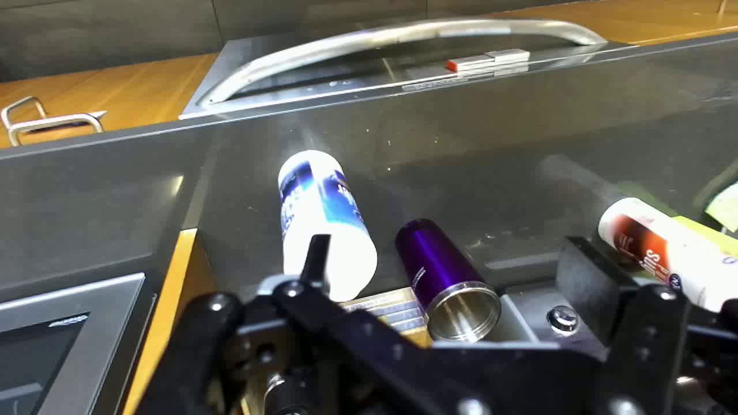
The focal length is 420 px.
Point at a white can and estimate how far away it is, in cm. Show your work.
Pixel: (319, 203)
Edge pixels: (281, 228), (364, 223)
Size in the image = sqrt((364 - 281)^2 + (228 - 223)^2) = 83 px
Actual size ≈ 7.4 cm
Distance from the camera = focal length * actual size / size in the image = 420 * 7.4 / 83 = 37.4 cm
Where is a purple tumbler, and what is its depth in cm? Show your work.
Pixel: (454, 314)
Edge pixels: (414, 292), (474, 269)
Size in the image = sqrt((474 - 414)^2 + (292 - 269)^2) = 64 px
Actual size ≈ 7.0 cm
Distance from the camera = focal length * actual size / size in the image = 420 * 7.0 / 64 = 45.9 cm
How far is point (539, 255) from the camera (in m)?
0.64
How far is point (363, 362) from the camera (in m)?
0.08
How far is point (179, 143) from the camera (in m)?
0.46
